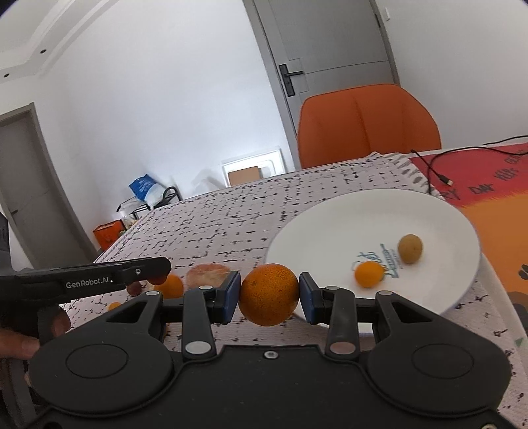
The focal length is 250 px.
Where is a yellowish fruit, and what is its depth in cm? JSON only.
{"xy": [268, 298], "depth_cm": 11.2}
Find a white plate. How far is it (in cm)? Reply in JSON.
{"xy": [349, 230], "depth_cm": 27.7}
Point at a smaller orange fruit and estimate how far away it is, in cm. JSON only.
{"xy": [369, 273], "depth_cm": 19.8}
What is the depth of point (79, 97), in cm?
162.9
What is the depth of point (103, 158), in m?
1.926
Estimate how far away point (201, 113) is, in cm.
166.8
